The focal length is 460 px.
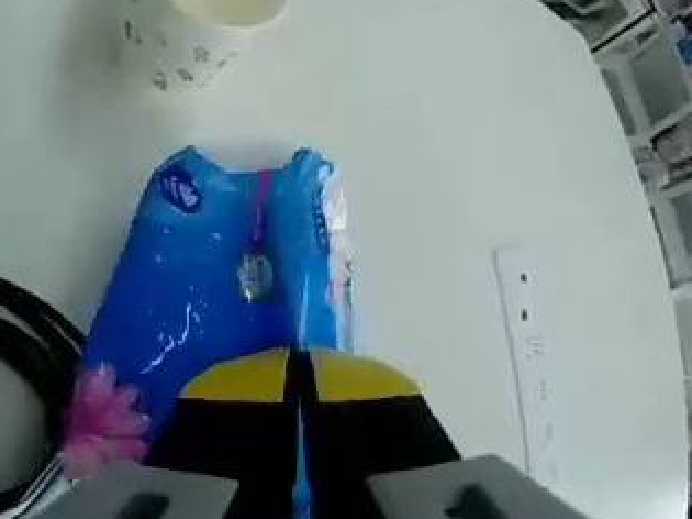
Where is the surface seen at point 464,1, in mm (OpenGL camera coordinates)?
(153, 305, -489)

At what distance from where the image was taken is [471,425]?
1.014 ft

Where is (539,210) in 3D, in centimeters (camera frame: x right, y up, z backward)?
(19.8, 4.2, -44.5)

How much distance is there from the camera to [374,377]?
103 mm

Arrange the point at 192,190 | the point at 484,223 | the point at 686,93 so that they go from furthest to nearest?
1. the point at 686,93
2. the point at 484,223
3. the point at 192,190

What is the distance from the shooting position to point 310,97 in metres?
0.291

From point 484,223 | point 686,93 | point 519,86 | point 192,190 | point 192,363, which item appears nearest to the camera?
point 192,363

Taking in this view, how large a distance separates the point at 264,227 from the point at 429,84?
288mm

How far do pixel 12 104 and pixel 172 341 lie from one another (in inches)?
5.78

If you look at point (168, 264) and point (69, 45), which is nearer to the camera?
point (168, 264)

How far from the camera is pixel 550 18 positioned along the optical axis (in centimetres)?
71.3

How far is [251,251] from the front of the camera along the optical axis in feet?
0.491

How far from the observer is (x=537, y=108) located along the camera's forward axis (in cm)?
51.9

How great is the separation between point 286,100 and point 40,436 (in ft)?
0.772

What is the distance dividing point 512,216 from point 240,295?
328mm

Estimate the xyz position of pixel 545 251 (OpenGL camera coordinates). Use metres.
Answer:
(0.197, 0.000, -0.431)

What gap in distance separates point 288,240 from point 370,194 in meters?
0.162

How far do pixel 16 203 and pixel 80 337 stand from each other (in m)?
0.066

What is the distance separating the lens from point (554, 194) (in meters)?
0.479

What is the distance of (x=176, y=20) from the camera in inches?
6.39

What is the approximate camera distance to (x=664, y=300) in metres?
0.687

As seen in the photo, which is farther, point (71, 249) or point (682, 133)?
point (682, 133)
